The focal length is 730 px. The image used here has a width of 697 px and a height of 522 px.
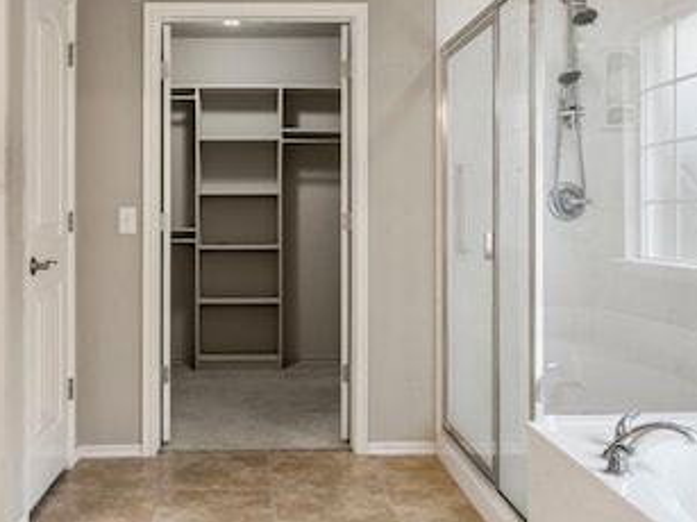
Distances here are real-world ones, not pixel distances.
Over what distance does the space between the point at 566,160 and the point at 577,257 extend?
1.04 ft

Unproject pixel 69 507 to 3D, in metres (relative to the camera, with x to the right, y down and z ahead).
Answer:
(-1.07, 0.93, 2.74)

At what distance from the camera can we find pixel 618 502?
1.77 metres

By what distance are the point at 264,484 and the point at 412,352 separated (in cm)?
91

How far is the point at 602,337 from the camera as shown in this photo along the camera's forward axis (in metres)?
2.47

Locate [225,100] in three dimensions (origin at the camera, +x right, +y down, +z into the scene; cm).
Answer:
(-91, -119, 526)

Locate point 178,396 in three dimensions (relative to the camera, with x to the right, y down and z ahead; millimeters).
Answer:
(-1059, 826, 4471)

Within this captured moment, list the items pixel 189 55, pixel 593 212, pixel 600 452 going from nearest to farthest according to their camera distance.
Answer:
pixel 600 452 < pixel 593 212 < pixel 189 55

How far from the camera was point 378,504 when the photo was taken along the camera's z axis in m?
2.87

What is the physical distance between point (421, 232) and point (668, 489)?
5.51 feet

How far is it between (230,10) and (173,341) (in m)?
2.89

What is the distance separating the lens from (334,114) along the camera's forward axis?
538cm

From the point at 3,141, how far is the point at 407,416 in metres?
2.15

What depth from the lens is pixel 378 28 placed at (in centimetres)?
335

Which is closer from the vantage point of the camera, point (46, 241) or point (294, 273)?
point (46, 241)

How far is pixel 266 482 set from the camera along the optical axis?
10.1ft

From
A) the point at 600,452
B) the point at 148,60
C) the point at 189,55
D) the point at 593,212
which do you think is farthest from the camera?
the point at 189,55

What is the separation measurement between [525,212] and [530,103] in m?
0.36

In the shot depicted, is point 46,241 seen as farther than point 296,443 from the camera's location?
No

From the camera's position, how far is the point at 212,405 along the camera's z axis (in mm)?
4265

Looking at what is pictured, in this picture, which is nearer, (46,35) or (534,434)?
(534,434)

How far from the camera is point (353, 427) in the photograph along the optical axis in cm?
351

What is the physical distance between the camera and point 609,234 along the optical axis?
248 centimetres
